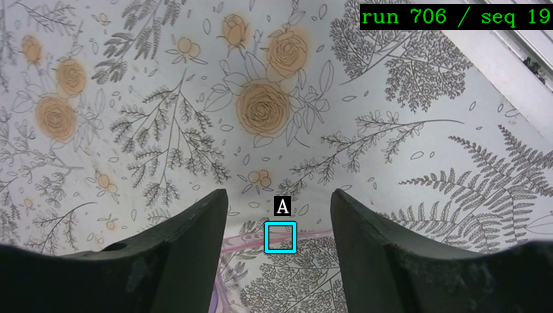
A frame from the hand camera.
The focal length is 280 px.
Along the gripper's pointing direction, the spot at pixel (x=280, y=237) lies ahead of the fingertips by 1.5cm.
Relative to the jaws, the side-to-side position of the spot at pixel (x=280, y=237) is 0.2cm right.
